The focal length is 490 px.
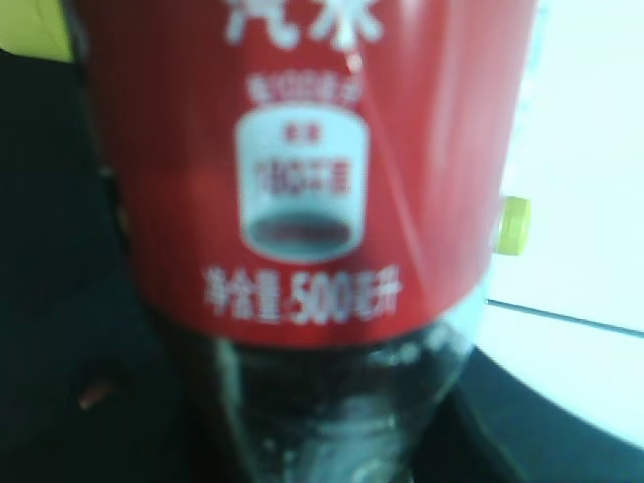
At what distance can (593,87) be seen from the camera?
1.241ft

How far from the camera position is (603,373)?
14.90 inches

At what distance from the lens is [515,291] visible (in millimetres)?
405

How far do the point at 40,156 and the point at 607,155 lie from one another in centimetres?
38.4

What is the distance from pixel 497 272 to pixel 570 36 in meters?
0.19

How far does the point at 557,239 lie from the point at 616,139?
0.280 ft

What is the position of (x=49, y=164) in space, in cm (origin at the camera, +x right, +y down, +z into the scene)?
(-15.7, -3.3, 28.4)

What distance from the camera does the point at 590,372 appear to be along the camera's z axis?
1.256 feet

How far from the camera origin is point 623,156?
370mm

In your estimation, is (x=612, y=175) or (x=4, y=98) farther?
(x=612, y=175)

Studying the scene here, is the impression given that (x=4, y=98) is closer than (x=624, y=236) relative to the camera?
Yes

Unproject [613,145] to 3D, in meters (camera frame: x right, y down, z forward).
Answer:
(0.216, -0.058, 0.373)

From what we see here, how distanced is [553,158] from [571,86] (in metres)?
0.06

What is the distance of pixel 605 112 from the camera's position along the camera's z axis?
14.76 inches

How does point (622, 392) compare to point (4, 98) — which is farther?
point (622, 392)

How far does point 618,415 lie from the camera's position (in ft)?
1.23

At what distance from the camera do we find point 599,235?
0.38 metres

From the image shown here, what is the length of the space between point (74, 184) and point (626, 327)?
0.40m

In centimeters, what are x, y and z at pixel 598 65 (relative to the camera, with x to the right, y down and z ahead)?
(20.7, -11.9, 37.7)

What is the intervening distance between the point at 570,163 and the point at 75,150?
1.151ft

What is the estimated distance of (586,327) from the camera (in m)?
0.39
